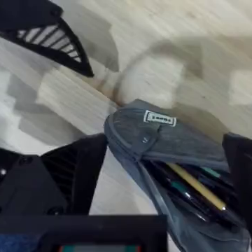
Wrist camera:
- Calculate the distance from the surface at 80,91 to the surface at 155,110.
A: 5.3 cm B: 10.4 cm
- B
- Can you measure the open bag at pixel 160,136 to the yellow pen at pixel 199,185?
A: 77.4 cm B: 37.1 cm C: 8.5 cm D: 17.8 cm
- C
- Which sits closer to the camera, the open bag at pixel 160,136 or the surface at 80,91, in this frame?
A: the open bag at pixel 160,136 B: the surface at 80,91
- A
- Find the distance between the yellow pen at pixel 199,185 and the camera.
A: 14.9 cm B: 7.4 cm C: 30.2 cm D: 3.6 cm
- C
